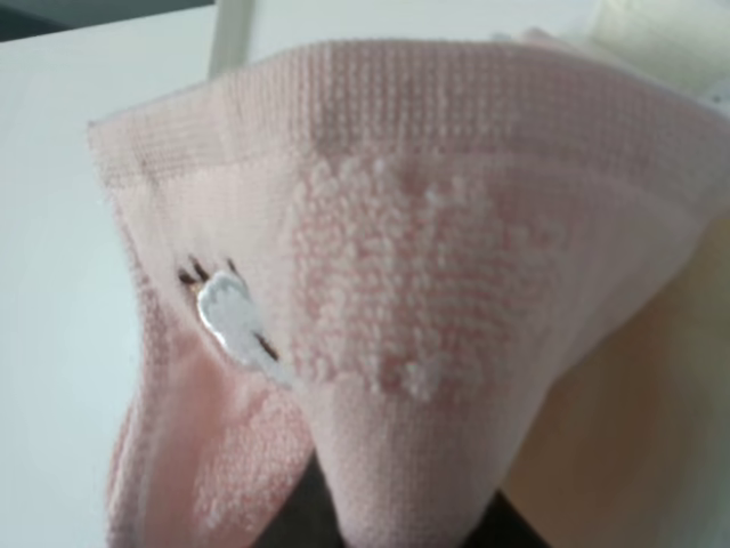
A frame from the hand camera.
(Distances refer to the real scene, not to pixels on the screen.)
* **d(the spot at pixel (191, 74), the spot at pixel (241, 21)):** 1.6 inches
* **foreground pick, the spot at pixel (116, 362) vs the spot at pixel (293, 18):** the spot at pixel (293, 18)
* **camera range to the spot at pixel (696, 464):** 6.7 inches
